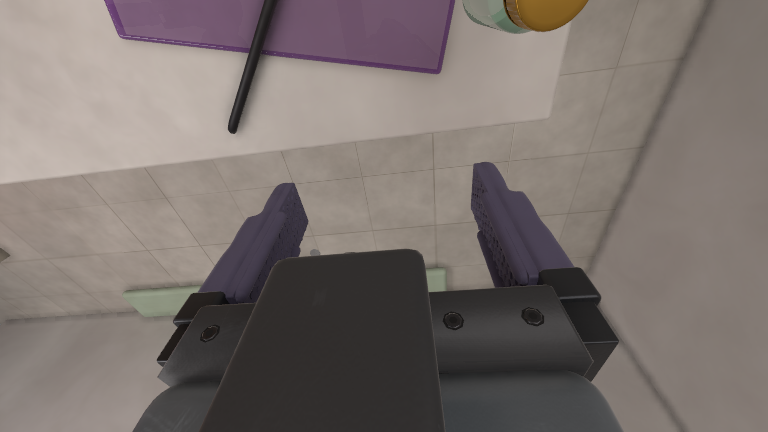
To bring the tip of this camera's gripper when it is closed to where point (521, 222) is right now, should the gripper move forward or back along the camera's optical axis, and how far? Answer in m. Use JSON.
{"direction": "back", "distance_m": 0.054}

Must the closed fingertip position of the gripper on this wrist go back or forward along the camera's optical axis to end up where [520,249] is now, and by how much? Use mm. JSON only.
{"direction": "back", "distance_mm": 64}

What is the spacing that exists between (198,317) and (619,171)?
4.894 ft

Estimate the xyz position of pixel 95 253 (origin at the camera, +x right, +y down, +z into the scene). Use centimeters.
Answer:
(-154.1, 20.0, 151.4)

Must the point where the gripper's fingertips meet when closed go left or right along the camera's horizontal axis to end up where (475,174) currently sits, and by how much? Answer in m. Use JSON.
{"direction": "right", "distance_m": 0.045}

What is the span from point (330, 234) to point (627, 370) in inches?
56.21

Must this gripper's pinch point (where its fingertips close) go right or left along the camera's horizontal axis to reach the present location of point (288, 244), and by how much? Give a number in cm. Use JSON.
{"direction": "left", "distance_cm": 4.7}

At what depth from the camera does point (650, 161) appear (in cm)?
106.4

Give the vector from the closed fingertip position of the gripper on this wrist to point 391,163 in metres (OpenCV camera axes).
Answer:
(0.030, -0.202, 0.996)

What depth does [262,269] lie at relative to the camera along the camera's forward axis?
114 mm

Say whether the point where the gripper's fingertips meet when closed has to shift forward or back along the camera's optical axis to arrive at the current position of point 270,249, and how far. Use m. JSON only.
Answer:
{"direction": "back", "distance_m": 0.041}

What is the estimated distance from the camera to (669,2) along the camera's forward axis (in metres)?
0.822

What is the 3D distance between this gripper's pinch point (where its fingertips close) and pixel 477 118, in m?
0.200

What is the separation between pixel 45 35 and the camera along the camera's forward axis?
0.265 m

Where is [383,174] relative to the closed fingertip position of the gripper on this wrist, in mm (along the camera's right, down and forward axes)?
(-2, -162, 1028)

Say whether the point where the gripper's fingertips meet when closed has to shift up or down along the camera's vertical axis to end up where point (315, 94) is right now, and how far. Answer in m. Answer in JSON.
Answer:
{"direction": "up", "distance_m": 0.113}

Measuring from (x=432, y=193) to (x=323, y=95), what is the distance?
0.985 meters

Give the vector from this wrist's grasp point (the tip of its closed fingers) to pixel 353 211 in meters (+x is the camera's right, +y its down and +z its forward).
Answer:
(-0.141, -0.009, 1.149)

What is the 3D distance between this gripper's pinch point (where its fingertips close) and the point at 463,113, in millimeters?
192

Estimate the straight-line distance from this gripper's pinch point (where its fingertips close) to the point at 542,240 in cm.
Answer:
8.5
